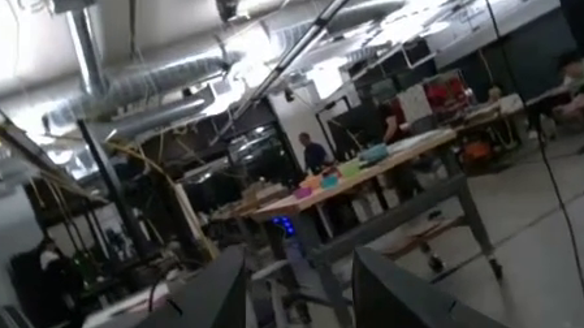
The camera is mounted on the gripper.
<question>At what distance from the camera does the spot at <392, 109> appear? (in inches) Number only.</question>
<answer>194.9</answer>
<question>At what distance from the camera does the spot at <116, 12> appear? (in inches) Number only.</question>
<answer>126.3</answer>
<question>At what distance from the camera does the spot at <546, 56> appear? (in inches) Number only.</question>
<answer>189.8</answer>
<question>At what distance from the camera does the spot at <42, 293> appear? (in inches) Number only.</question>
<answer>145.5</answer>
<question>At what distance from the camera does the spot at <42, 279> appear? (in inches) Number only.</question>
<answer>147.5</answer>
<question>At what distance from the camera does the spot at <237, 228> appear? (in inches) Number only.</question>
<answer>154.2</answer>
